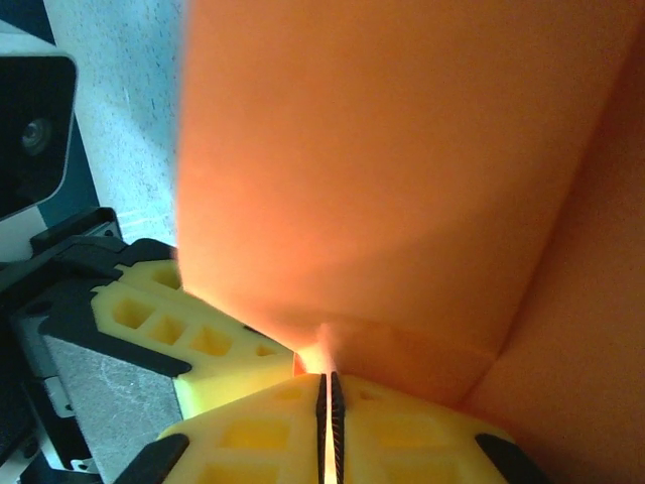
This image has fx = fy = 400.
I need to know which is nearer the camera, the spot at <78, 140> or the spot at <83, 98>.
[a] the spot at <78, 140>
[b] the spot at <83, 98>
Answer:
b
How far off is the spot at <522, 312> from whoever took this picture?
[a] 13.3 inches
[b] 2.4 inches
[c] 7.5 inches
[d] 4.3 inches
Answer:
b
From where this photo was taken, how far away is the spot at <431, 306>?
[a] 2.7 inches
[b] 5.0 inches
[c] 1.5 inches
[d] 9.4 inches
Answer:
a
